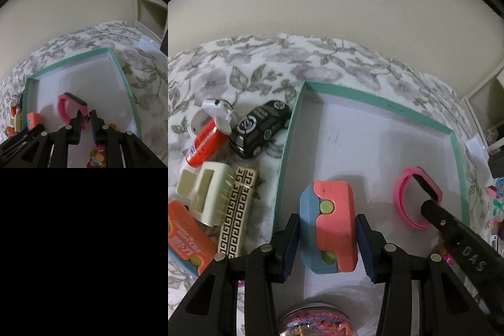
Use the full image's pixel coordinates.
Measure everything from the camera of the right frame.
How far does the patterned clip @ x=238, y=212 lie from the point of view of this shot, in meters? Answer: Looks like 0.106 meters.
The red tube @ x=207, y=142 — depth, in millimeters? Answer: The depth is 98 millimeters.
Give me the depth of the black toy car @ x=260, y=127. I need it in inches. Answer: I'd estimate 5.0 inches.
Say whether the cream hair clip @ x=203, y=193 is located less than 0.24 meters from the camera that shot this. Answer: Yes
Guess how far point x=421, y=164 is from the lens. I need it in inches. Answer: Roughly 7.4 inches.
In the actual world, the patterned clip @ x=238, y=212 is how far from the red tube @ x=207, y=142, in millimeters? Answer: Roughly 64 millimeters in a straight line.
